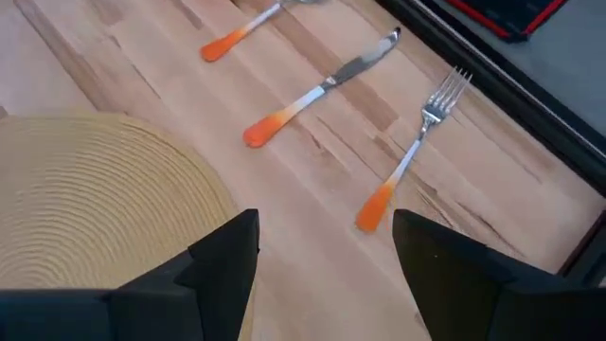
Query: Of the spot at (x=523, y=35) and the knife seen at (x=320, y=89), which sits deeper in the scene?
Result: The spot at (x=523, y=35)
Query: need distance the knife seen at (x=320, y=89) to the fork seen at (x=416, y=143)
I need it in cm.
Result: 11.7 cm
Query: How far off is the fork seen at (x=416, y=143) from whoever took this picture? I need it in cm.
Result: 32.6 cm
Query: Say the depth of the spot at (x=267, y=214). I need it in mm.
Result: 294 mm
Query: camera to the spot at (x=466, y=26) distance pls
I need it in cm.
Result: 143.6 cm
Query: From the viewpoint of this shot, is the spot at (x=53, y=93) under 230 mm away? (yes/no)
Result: No
